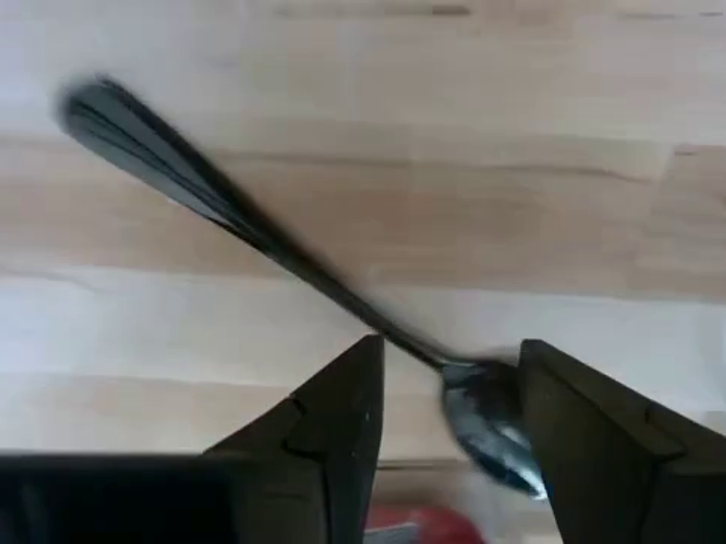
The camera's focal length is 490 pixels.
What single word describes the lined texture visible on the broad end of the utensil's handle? Grooved
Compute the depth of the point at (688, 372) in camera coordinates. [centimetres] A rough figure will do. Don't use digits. Fourteen centimetres
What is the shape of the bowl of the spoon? The bowl of the spoon is oval.
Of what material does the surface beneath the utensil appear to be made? The surface appears to be made of wood.
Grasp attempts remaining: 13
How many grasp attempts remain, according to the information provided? There are 13 grasp attempts remaining.
